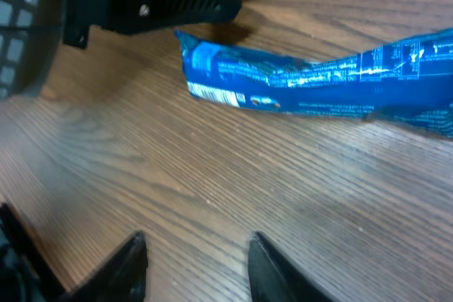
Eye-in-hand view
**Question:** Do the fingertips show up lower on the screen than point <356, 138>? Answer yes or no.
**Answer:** Yes.

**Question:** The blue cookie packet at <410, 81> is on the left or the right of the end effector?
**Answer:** Right.

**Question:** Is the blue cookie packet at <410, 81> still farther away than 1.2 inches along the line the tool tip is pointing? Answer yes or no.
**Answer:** Yes.

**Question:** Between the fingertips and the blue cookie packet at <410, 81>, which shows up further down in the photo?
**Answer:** The fingertips.

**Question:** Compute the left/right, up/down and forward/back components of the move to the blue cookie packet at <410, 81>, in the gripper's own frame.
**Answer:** 3.9 inches to the right / 1.6 inches up / 2.4 inches forward.

